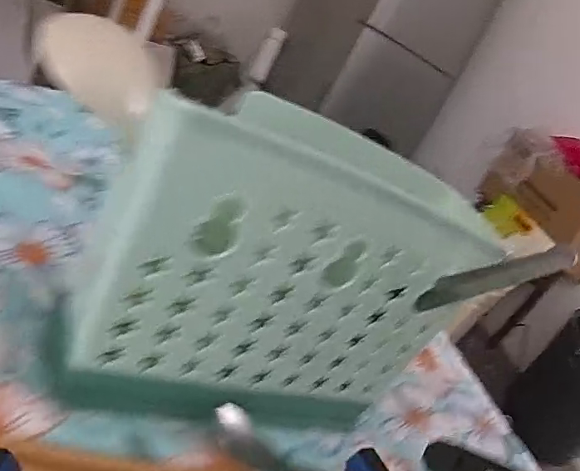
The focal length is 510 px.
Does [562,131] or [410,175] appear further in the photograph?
[562,131]

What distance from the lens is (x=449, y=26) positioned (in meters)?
2.071

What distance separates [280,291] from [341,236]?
3.4cm

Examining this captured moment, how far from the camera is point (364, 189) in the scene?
188 millimetres

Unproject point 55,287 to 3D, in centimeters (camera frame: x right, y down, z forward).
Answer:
(-11.9, 2.4, 23.9)

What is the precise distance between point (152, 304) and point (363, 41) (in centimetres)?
200.2

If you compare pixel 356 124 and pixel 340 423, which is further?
pixel 356 124

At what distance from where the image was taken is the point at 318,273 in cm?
20.6

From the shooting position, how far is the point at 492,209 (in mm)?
1660

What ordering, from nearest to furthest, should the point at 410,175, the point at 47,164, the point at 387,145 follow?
the point at 410,175
the point at 47,164
the point at 387,145

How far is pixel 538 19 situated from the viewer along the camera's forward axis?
1.967 metres

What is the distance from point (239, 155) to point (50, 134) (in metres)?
0.261

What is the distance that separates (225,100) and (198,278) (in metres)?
2.199

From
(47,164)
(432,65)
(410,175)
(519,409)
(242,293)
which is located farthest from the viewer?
(432,65)

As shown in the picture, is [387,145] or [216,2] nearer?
[387,145]

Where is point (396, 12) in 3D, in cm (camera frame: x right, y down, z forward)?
(47.4, -92.4, 195.1)

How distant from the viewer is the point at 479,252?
234 millimetres

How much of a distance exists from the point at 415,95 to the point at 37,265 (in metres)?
2.201

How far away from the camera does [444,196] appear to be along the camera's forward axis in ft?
0.919

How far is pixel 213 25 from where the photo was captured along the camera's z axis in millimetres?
2233

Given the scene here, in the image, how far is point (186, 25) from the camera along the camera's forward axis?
219.4 centimetres

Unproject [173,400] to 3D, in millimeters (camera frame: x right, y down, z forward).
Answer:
(-52, 74, 217)

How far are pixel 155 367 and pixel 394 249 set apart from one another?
113 mm
